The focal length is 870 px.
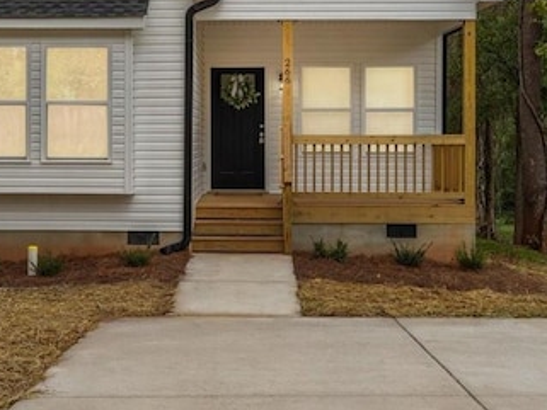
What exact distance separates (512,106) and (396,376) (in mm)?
15723

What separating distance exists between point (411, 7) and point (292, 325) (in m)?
6.34

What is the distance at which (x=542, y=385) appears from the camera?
5.84 m

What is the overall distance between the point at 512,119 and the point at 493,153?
1158 millimetres

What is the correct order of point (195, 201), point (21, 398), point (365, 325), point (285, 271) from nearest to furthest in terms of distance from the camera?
point (21, 398) < point (365, 325) < point (285, 271) < point (195, 201)

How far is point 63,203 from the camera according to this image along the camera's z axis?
11.5 meters

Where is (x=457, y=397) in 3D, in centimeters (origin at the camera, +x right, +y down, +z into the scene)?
(111, 117, 550)

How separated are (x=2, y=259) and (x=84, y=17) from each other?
3.46 metres

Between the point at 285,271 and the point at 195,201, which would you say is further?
the point at 195,201

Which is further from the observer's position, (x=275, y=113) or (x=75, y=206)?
(x=275, y=113)

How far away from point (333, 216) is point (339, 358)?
18.7ft

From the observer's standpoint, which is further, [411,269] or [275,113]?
[275,113]

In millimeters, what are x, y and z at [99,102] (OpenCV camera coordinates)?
(-2292, -1347, 11248)

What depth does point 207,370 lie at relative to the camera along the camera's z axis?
611 centimetres

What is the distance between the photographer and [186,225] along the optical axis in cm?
1166

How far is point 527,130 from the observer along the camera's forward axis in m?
18.0

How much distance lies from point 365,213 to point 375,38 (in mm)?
3567

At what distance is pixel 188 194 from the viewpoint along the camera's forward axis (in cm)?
1162

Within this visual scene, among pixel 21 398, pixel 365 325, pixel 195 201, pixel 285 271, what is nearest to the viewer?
pixel 21 398

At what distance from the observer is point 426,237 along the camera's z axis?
12.2 meters

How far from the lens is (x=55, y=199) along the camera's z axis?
11.5m

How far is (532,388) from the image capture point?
5756 mm

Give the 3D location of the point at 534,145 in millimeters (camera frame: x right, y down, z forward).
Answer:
(5185, -1212, 17864)
